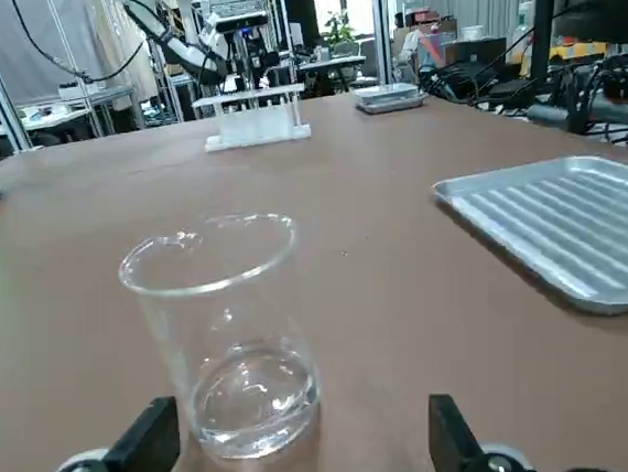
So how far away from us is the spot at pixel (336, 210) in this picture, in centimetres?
48.3cm.
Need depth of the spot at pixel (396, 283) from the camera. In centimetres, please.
32.1cm.
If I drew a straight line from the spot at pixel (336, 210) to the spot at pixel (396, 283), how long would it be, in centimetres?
17.8cm.
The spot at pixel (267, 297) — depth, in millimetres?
238mm.
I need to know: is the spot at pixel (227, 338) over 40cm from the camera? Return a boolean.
False
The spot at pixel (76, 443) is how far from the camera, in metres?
0.227m.
